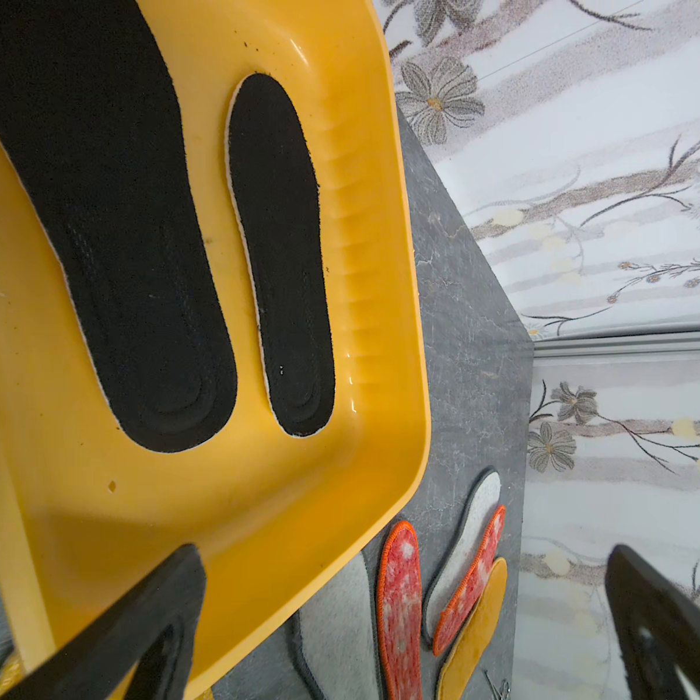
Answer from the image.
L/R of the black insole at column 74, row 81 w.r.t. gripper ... Left
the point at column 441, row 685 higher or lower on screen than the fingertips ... Lower
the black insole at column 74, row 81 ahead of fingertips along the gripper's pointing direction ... 14.4 centimetres
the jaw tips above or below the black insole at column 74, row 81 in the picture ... Below
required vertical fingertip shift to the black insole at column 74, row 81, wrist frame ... 10.9 centimetres up
